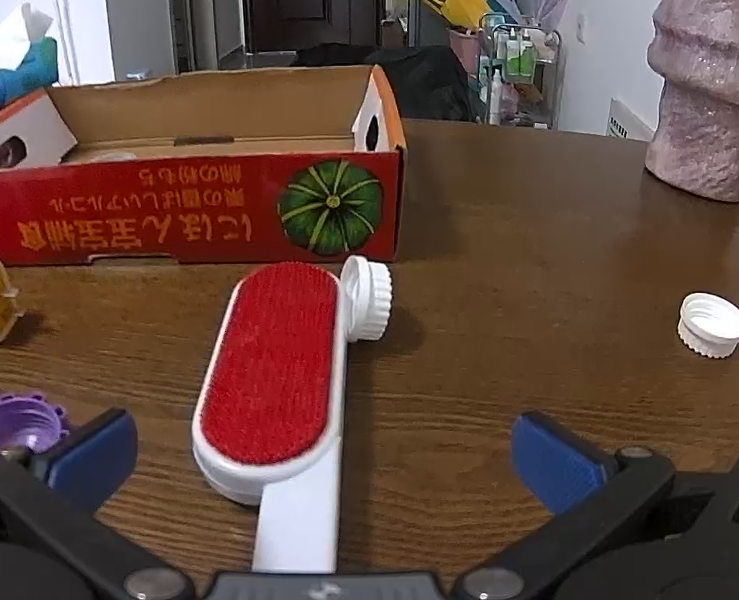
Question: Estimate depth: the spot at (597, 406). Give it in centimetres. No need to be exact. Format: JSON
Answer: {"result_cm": 25}

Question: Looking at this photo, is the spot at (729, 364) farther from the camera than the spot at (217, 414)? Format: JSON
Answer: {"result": true}

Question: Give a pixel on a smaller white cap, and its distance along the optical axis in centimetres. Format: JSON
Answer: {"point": [367, 298], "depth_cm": 25}

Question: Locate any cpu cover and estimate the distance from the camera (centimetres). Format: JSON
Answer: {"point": null, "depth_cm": null}

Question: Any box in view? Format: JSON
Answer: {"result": true}

